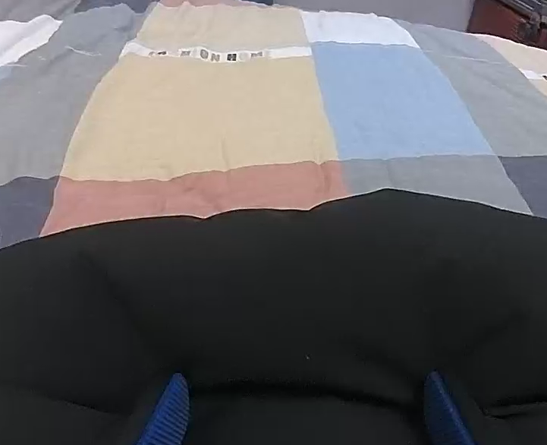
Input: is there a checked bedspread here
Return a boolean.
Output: true
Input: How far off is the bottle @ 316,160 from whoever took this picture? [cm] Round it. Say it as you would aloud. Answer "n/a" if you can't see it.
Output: n/a
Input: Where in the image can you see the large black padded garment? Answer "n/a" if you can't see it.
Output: 315,301
